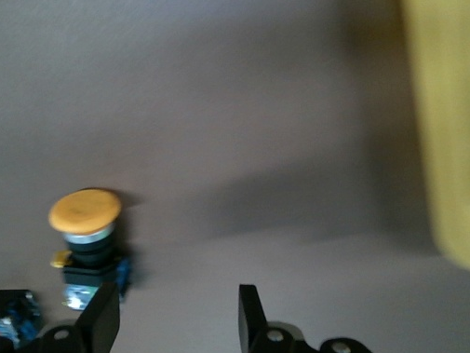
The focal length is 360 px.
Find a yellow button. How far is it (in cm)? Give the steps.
Position in the image: (84, 212)
Opposite edges: (50, 211), (119, 211)
Size in the image = 119 - 50 = 69 px
Physical size ~ 3.8 cm
Depth = focal length * physical size / size in the image = 360 * 3.8 / 69 = 19.8 cm
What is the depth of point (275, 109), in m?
0.19
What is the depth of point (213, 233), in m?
0.23
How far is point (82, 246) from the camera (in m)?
0.21
